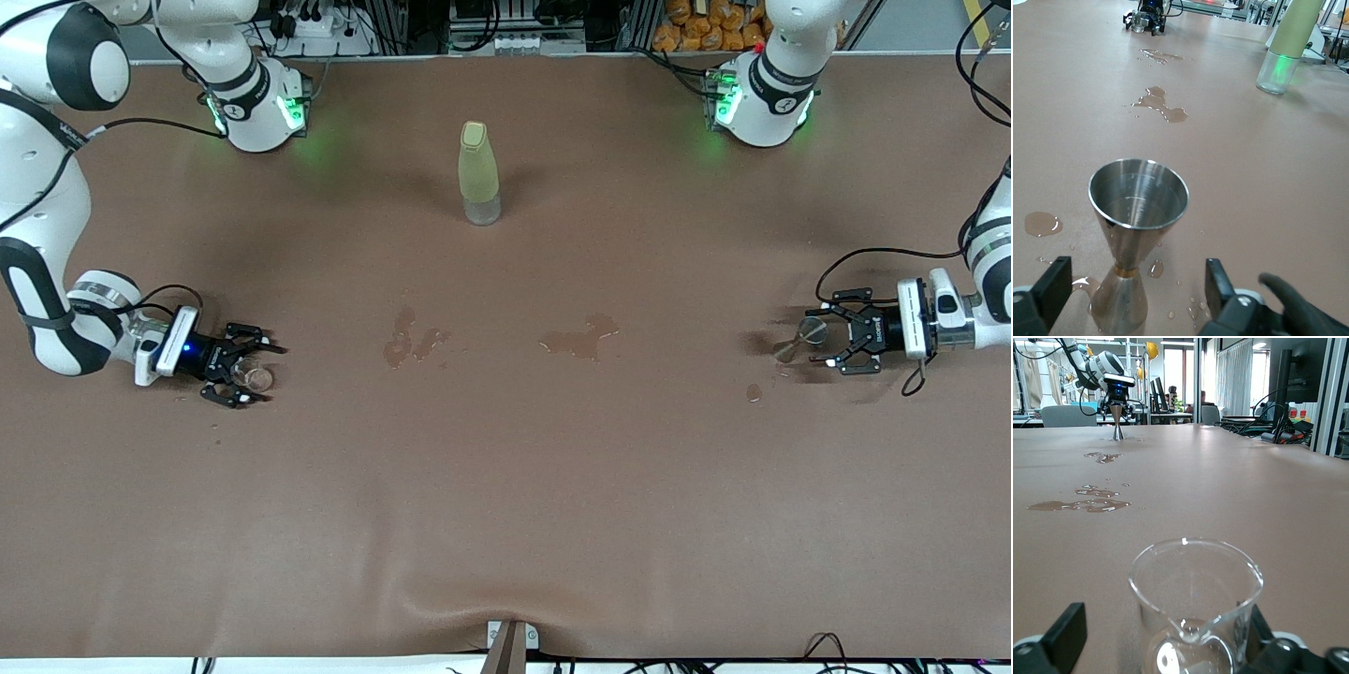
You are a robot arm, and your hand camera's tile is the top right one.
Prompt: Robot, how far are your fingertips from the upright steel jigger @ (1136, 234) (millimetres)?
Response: The distance from the fingertips to the upright steel jigger @ (1136, 234) is 57 millimetres.

